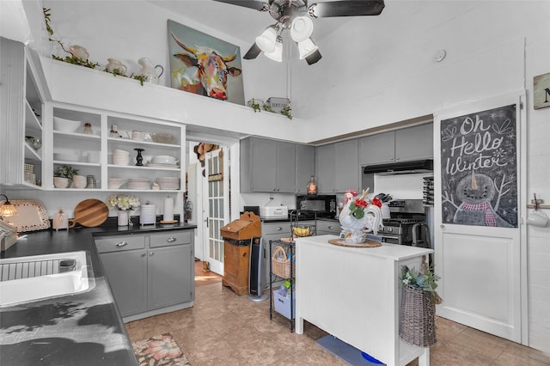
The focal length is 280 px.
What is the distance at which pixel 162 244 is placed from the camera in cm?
301

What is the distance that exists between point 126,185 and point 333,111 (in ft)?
10.1

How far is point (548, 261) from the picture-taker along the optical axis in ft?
7.52

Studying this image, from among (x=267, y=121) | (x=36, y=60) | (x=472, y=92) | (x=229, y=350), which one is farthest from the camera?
(x=267, y=121)

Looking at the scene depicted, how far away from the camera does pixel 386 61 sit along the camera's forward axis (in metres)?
3.76

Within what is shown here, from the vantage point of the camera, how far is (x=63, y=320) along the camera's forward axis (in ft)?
2.69

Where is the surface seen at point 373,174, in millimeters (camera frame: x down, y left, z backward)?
(-120, -1450, -4152)

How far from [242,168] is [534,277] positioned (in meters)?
3.45

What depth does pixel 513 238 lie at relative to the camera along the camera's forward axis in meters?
2.45

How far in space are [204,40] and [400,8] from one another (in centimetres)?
269

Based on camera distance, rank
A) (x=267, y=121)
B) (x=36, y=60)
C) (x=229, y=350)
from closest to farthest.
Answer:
1. (x=36, y=60)
2. (x=229, y=350)
3. (x=267, y=121)

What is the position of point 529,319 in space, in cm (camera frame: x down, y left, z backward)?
(114, -214, -237)

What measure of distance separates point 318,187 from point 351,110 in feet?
4.64

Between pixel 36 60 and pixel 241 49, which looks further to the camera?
pixel 241 49

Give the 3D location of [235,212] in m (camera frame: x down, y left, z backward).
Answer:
(0.45, 0.61, -4.31)

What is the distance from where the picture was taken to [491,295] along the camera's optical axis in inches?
101

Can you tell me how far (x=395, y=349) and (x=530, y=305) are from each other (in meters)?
1.52

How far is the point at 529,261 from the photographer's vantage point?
2389 millimetres

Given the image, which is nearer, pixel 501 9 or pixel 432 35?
pixel 501 9

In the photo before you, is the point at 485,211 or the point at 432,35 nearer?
the point at 485,211

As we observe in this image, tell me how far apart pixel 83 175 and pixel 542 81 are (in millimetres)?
4456

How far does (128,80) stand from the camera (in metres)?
3.08

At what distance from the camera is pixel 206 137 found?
409 centimetres
